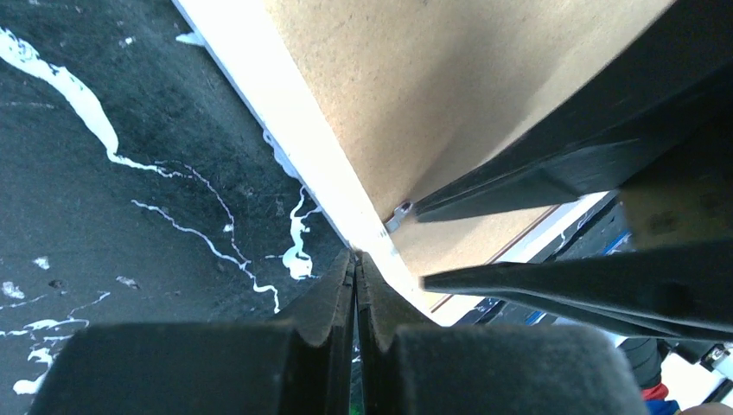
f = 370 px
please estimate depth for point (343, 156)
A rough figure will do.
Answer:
About 12 cm from the camera.
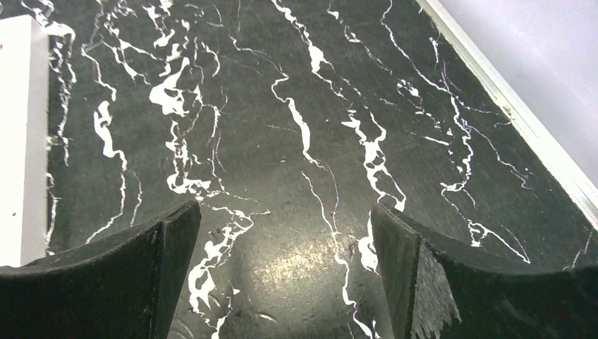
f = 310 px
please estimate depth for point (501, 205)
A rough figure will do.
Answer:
About 20 cm from the camera.
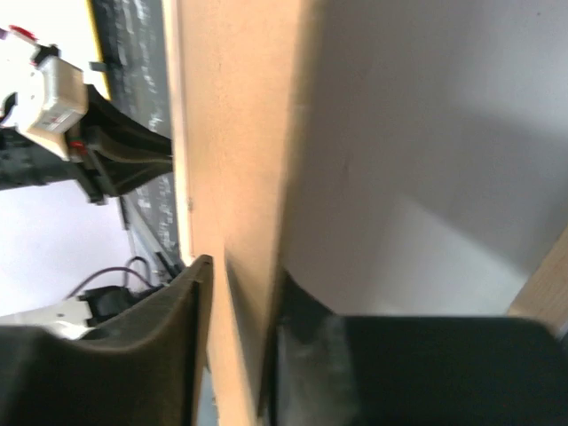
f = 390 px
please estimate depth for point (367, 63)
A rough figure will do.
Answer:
About 19 cm from the camera.
